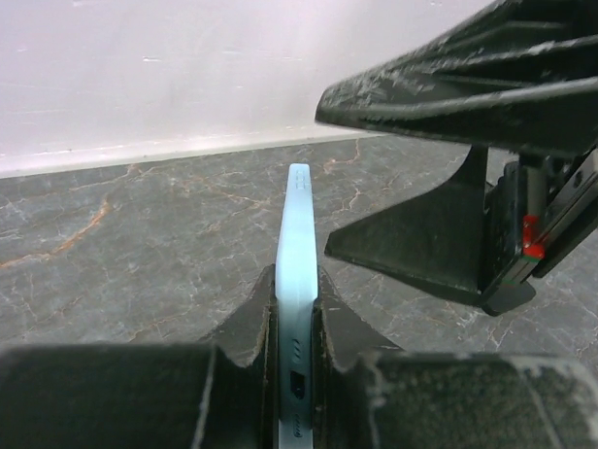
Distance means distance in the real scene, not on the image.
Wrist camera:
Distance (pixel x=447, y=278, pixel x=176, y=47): 367 millimeters
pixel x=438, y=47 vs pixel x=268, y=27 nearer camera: pixel x=438, y=47
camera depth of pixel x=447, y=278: 184 millimeters
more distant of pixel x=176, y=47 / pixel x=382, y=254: pixel x=176, y=47
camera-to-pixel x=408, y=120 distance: 113 millimeters
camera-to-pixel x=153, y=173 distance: 426 millimeters
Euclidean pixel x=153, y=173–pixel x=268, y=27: 209 millimeters
